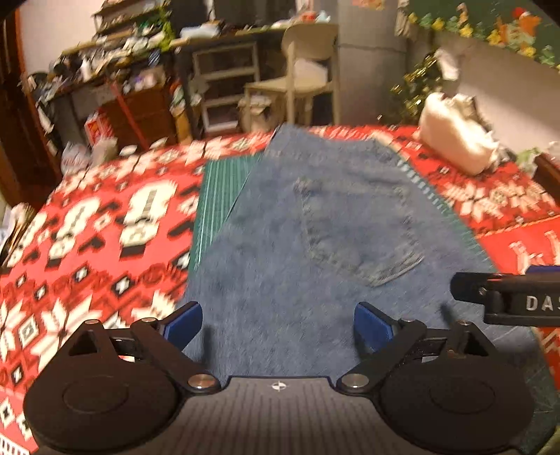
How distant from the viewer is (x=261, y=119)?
5.454 feet

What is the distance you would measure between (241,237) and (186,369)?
6.52 inches

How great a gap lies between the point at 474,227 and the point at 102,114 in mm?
2160

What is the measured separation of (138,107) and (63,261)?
1664mm

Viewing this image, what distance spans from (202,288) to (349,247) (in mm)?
124

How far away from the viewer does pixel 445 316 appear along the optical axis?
0.539ft

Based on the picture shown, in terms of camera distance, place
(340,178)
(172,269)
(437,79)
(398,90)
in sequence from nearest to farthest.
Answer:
(172,269), (340,178), (437,79), (398,90)

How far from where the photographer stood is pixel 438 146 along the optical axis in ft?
1.174

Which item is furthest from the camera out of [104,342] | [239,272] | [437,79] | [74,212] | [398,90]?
[398,90]

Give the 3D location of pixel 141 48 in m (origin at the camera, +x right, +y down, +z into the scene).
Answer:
(-0.895, -1.275, 1.154)

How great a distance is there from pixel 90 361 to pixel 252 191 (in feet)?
0.736

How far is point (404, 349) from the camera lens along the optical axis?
0.240 ft

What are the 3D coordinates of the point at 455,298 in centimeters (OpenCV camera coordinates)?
(12.1, 3.7, 14.6)

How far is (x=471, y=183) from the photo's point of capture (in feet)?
1.027

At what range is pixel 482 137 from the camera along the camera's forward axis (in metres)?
0.284

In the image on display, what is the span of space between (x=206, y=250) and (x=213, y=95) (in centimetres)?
189.9

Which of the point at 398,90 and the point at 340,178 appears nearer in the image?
the point at 340,178

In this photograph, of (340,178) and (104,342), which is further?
(340,178)

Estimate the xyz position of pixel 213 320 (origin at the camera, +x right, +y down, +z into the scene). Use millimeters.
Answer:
(-47, 54, 177)

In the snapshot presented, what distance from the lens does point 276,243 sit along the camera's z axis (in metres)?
0.220

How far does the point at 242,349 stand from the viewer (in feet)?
0.531

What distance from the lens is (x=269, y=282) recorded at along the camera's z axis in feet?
0.647

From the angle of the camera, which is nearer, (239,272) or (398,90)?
(239,272)
